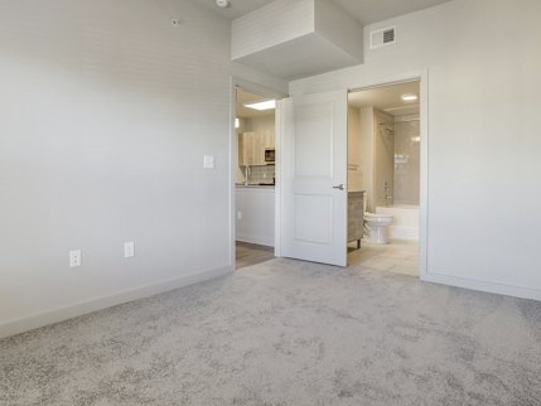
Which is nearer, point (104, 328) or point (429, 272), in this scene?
point (104, 328)

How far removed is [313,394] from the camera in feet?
5.38

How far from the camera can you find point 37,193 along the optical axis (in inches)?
89.6

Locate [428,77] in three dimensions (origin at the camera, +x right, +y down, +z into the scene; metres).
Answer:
(1.57, -1.25, 3.32)

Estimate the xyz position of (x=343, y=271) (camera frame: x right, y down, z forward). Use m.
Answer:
(0.81, 0.76, 3.83)

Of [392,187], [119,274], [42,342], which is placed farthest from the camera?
[392,187]

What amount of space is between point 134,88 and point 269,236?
3.13 meters

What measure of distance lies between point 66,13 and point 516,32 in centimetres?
363

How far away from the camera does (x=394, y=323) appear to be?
246 cm

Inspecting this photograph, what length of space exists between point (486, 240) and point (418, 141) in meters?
4.37

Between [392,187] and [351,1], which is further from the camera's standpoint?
[392,187]

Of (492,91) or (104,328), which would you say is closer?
(104,328)

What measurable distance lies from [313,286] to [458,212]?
155 cm

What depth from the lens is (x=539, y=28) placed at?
2.78 metres

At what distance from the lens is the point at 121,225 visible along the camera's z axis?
9.10 feet

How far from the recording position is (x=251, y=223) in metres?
5.51

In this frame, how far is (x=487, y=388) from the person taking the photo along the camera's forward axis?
5.54 ft

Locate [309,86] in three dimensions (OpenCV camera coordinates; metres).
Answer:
(0.50, -1.50, 4.28)

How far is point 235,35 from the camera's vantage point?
355 centimetres

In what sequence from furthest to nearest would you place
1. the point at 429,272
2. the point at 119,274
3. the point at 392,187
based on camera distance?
1. the point at 392,187
2. the point at 429,272
3. the point at 119,274

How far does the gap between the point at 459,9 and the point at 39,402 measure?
4.23m

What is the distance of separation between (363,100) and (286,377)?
536cm

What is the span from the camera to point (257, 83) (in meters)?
3.98
